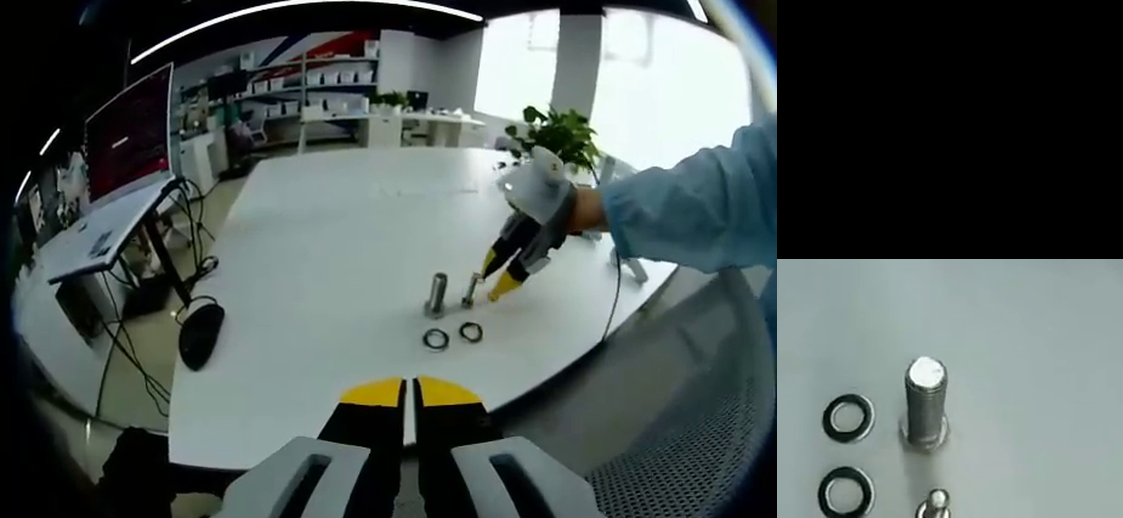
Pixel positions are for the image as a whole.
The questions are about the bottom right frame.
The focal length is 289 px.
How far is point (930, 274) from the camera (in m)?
0.257
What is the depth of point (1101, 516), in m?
0.162
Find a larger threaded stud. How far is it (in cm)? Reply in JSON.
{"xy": [927, 398], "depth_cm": 12.9}
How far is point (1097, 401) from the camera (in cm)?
19.9
